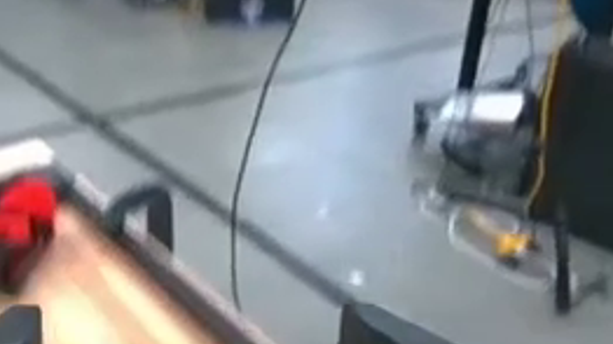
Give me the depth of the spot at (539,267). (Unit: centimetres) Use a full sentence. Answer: From the lens, the spot at (539,267) is about 250 centimetres away.
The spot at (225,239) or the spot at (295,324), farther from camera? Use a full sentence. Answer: Measured from the camera, the farther of the spot at (225,239) and the spot at (295,324) is the spot at (225,239).
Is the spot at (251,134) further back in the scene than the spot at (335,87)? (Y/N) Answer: N
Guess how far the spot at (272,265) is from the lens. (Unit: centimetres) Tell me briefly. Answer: The scene depth at the spot at (272,265) is 239 centimetres.
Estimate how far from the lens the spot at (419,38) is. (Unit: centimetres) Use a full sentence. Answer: The spot at (419,38) has a depth from the camera of 462 centimetres.
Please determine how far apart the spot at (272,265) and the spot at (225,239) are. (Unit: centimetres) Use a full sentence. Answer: Taking depth into account, the spot at (272,265) and the spot at (225,239) are 22 centimetres apart.
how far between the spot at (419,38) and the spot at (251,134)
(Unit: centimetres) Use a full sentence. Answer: The spot at (419,38) and the spot at (251,134) are 175 centimetres apart.
